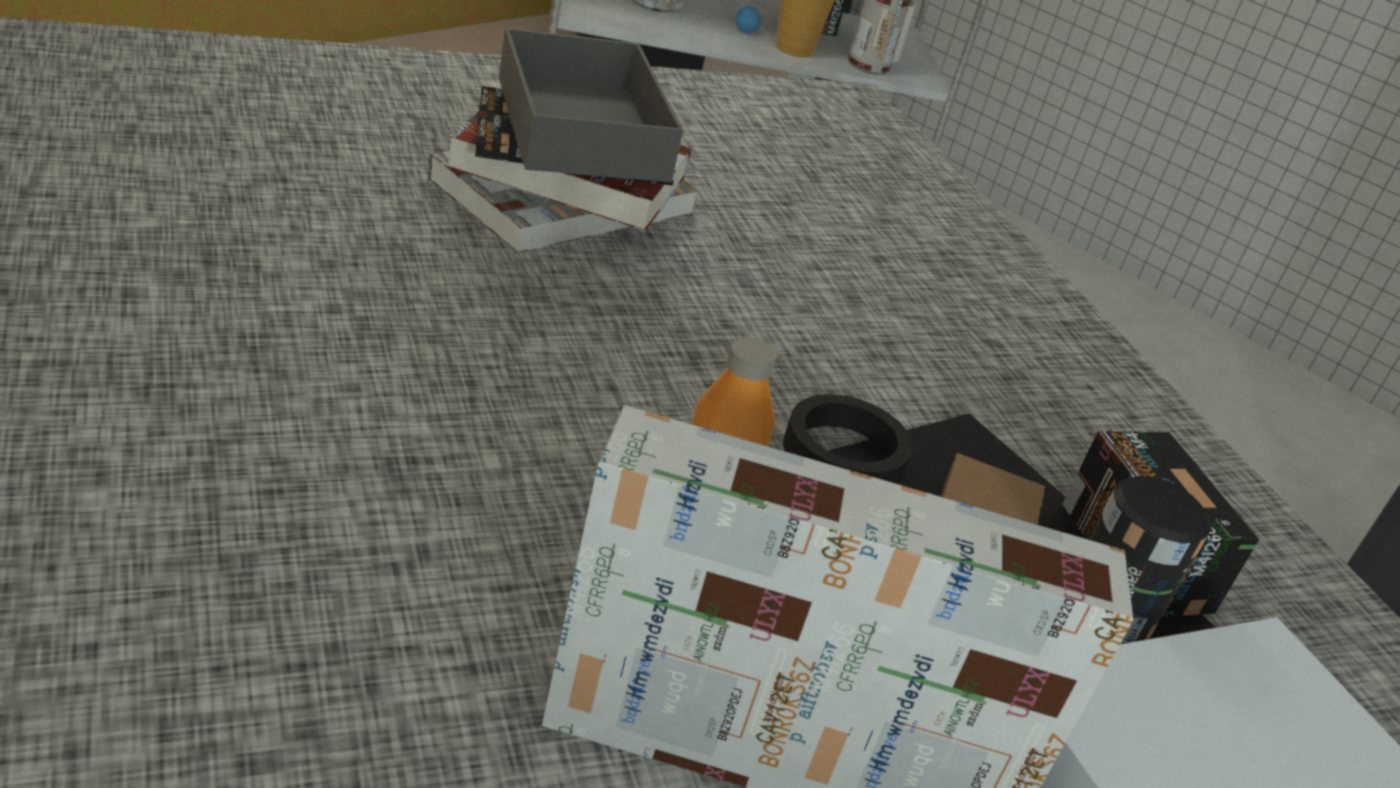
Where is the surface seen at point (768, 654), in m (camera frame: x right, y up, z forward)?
(0.037, -0.140, 0.708)

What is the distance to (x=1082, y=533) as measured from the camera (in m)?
1.041

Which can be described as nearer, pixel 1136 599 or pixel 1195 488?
pixel 1136 599

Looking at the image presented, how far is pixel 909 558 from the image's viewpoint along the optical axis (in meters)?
0.656

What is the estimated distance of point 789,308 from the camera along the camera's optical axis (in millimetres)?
1236

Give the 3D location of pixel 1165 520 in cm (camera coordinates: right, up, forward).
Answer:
(30.5, -8.3, 86.3)

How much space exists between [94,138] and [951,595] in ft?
3.101

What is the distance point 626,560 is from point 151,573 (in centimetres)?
31.8

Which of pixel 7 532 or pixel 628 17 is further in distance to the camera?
pixel 628 17

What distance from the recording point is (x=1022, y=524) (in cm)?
69.4

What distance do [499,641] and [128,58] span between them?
877 mm

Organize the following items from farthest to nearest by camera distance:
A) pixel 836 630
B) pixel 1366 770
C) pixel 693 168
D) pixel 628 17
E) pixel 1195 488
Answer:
pixel 628 17 > pixel 693 168 > pixel 1195 488 > pixel 1366 770 > pixel 836 630

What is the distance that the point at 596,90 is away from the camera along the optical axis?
1359 mm

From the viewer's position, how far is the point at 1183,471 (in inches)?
39.46

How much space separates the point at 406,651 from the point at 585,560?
0.169 metres

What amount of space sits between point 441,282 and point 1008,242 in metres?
0.650

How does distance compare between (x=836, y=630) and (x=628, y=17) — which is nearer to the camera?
(x=836, y=630)

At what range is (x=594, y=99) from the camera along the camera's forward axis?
133.9cm

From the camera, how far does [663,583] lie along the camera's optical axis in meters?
0.695

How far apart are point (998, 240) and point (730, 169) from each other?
30.6 centimetres

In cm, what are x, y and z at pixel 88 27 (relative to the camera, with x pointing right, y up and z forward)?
(-65.2, 39.1, 140.7)

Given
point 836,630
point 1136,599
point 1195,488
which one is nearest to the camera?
point 836,630

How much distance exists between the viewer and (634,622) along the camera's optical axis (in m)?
0.714
